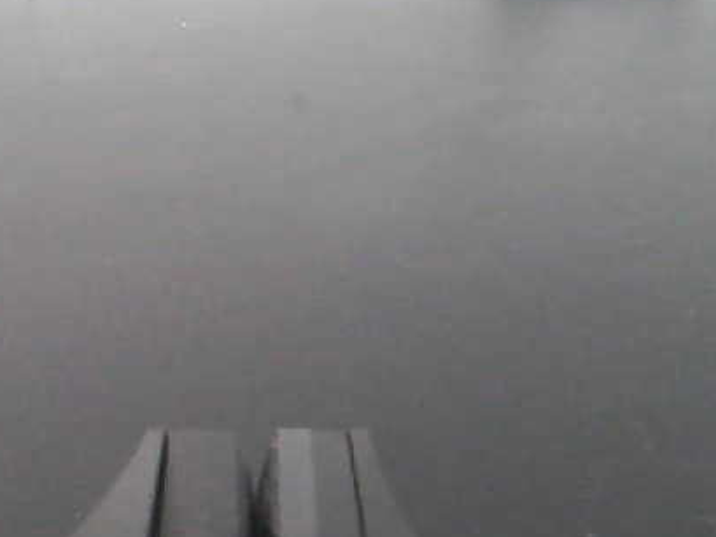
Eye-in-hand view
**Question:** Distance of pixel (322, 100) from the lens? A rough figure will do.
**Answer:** 55 cm

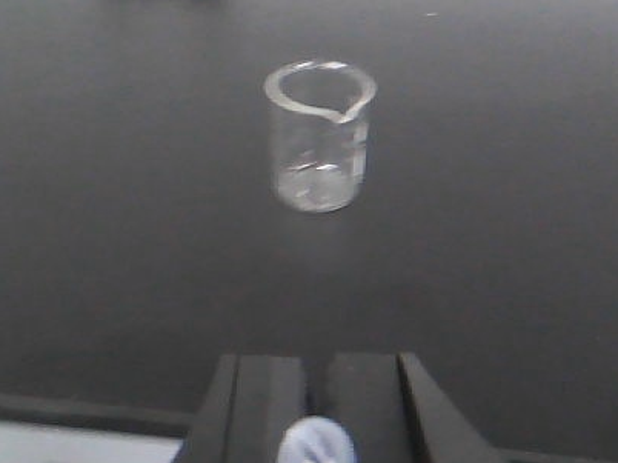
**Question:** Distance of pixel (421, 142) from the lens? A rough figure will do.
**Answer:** 65 cm

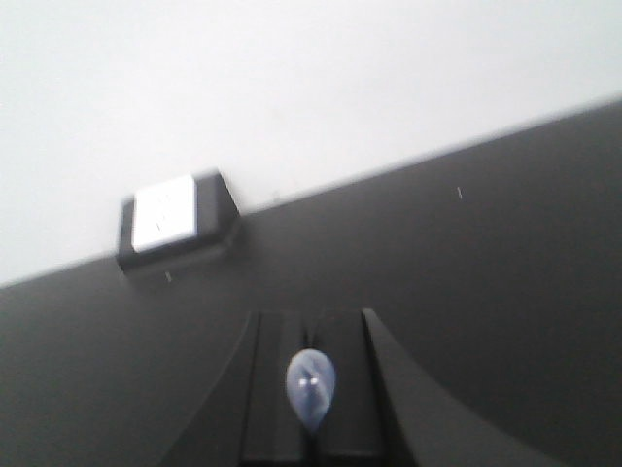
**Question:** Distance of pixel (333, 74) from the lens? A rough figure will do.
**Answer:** 57 cm

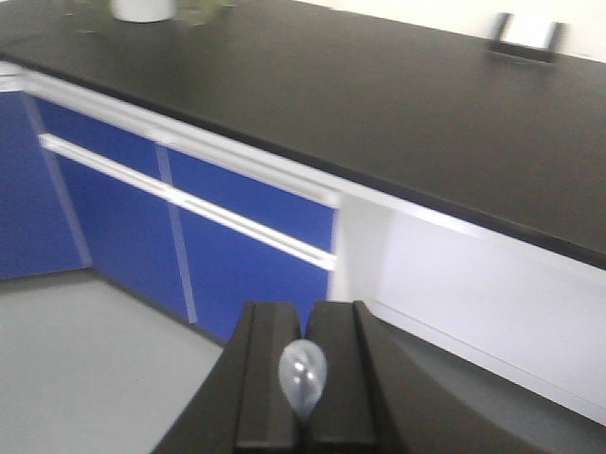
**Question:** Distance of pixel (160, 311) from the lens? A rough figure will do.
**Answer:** 135 cm

